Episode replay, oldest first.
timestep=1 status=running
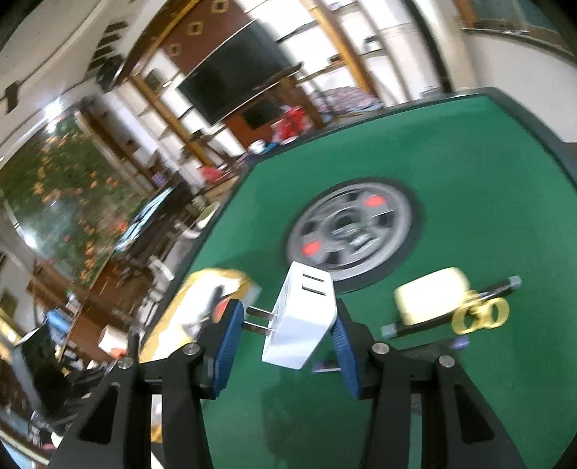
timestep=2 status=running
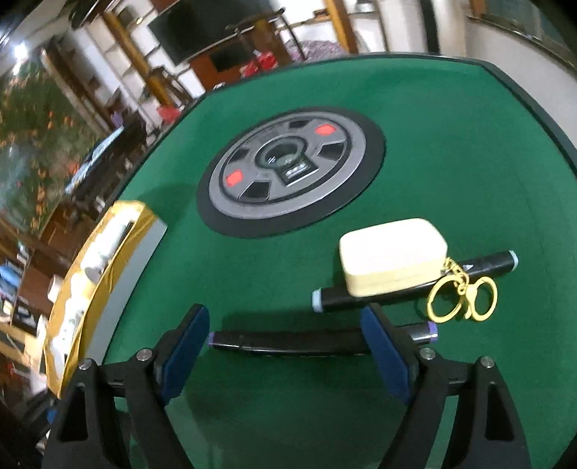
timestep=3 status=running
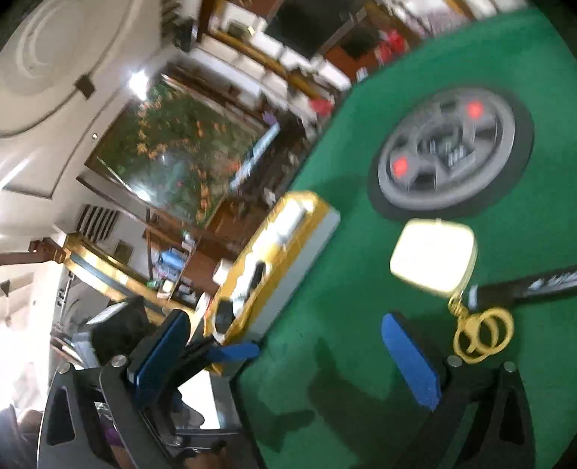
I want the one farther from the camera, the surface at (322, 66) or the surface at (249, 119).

The surface at (249, 119)

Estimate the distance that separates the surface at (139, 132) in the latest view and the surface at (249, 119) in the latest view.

About 5.6 feet

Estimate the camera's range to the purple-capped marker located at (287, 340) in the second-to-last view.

About 0.4 feet

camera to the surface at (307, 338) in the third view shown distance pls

About 0.7 feet

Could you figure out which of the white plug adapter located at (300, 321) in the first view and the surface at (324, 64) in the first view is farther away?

The surface at (324, 64) in the first view

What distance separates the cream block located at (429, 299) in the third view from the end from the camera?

About 0.6 feet

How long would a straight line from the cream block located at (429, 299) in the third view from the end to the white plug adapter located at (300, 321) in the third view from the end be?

About 0.5 feet

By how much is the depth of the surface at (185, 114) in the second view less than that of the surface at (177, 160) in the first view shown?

7.6 feet

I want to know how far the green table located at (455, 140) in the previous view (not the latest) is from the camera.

About 0.6 feet

